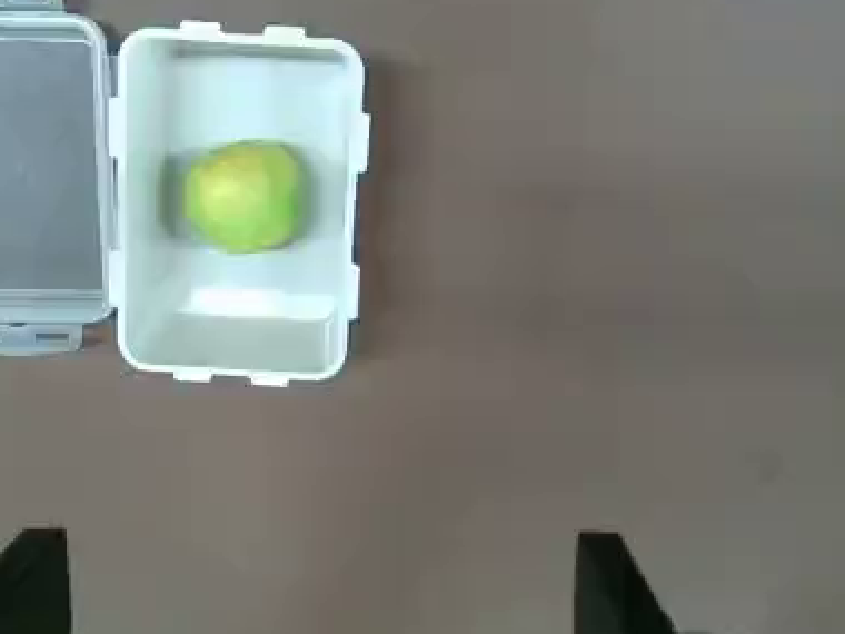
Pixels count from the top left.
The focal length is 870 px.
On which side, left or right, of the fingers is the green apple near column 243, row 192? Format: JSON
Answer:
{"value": "left"}
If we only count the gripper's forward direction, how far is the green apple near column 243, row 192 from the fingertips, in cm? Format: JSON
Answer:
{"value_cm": 39.3}
